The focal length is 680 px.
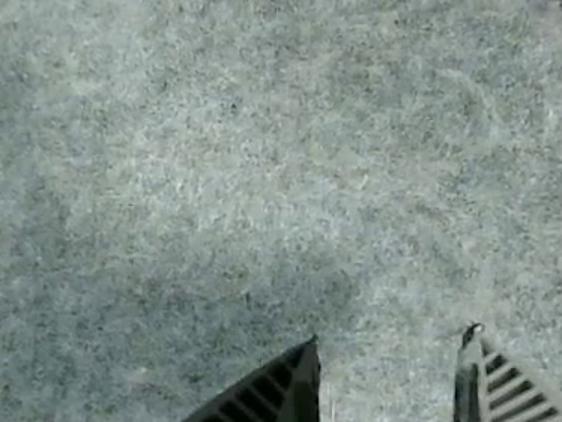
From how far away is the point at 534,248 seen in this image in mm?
157

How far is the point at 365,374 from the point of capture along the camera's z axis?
164 millimetres

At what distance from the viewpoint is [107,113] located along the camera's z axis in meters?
0.193

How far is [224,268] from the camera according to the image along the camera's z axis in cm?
17.8

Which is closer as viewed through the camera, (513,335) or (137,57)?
(513,335)

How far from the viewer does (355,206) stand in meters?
0.171

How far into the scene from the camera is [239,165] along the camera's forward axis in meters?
0.181

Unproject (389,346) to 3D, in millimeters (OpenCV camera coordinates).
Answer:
(27, 33, 163)

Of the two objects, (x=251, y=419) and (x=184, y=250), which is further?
(x=184, y=250)

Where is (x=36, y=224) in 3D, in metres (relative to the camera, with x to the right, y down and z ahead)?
(-0.066, 0.004, 0.194)

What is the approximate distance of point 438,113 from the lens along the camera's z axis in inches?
6.62

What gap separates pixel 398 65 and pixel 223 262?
0.221ft

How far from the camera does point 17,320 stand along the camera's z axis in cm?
19.2

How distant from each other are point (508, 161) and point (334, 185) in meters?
0.044

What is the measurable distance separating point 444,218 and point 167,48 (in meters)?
0.088

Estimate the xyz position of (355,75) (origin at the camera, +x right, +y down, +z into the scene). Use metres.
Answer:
(0.019, -0.035, 0.175)

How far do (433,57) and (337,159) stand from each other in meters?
0.035

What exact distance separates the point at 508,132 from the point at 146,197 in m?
0.095

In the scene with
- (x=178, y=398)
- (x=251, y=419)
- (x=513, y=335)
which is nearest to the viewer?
(x=251, y=419)

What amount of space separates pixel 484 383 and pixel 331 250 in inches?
2.58

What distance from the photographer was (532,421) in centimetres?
10.1

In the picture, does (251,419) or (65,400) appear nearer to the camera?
(251,419)

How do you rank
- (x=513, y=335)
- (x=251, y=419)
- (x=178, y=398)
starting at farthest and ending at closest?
(x=178, y=398), (x=513, y=335), (x=251, y=419)
